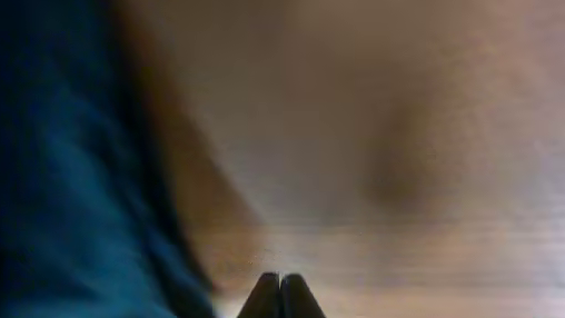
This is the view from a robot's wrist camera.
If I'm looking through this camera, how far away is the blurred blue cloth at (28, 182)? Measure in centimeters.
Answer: 16.9
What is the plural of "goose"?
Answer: The plural of "goose" is "geese".
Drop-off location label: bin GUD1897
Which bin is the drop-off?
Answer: Bin GUD1897
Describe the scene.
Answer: A very blurry close-up shows a brownish surface with soft, pale reflections. Dark blue, fabric-like material fills the left side. A small dark gripper tip pokes in at the bottom edge.
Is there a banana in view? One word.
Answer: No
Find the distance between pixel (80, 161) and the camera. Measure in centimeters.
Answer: 15.6
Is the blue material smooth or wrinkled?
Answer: The blue material looks wrinkled.
